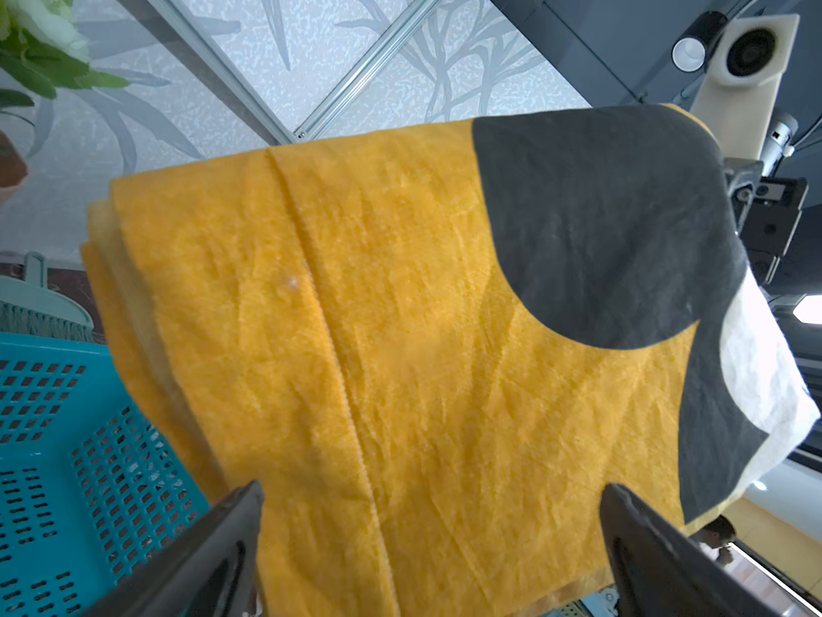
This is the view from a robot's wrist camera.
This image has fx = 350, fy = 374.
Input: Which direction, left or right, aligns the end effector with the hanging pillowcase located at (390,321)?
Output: left
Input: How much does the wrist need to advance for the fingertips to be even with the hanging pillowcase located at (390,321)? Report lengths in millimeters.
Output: 50
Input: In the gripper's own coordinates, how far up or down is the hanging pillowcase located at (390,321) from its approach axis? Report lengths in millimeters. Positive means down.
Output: -26
